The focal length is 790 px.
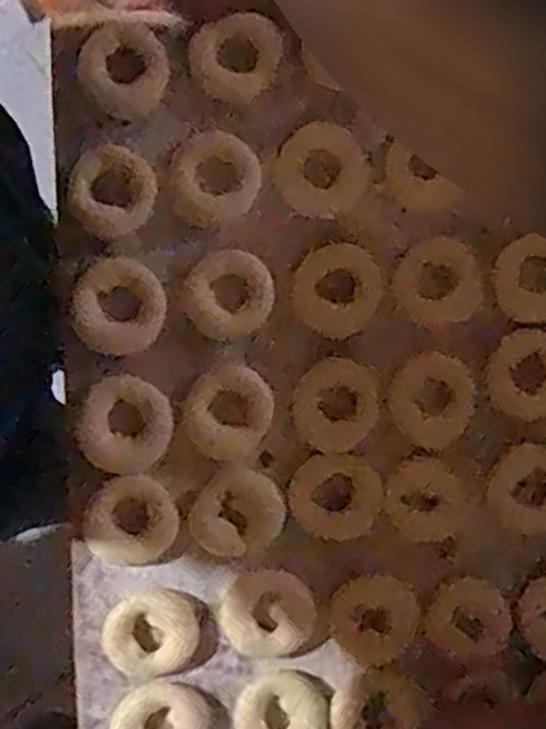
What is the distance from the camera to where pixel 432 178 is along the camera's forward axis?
25.00 inches

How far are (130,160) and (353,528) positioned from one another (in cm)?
33.2

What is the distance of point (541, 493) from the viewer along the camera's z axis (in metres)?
0.636

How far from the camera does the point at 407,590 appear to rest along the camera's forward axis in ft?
2.061

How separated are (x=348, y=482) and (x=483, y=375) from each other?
0.135 m

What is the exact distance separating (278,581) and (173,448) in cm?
12.9

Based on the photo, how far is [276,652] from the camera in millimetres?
611

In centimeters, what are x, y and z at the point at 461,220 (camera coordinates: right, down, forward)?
(14.8, -11.3, 63.7)

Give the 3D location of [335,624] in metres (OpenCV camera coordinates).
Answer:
(0.047, 0.198, 0.618)

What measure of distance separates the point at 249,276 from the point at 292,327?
52 mm

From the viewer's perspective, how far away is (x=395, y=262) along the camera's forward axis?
24.73 inches

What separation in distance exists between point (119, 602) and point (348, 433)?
216 mm

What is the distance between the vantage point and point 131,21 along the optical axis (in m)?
0.601

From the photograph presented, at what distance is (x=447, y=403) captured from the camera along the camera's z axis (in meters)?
0.630

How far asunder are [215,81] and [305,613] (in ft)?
1.355

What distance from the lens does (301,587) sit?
0.613 meters

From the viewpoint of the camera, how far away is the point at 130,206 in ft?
1.948

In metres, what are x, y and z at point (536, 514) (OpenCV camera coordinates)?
(0.203, 0.116, 0.635)
